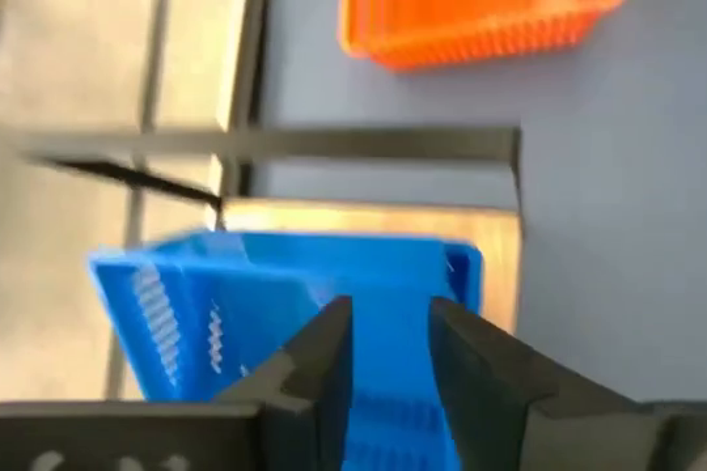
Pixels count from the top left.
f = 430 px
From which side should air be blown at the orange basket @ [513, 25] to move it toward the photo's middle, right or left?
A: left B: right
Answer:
B
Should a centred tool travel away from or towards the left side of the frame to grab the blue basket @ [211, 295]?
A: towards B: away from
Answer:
A
